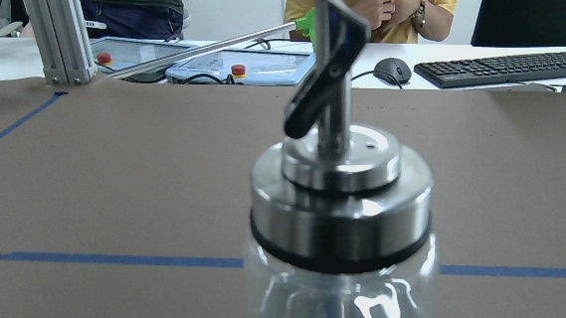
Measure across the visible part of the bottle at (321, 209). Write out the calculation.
True span ≈ 4.6 cm
Endpoints: (252, 209), (428, 209)
Apparent span = 428 − 252 = 176 px
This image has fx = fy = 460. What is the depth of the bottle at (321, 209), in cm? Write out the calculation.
Distance from the camera = focal length × true span ÷ apparent span = 460 × 4.6 ÷ 176 = 12.0 cm
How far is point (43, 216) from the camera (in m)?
0.40
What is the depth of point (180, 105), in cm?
61.4
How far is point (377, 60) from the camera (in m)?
1.17
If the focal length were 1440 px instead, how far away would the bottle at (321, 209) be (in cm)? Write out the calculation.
Distance from the camera = focal length × true span ÷ apparent span = 1440 × 4.6 ÷ 176 = 37.6 cm
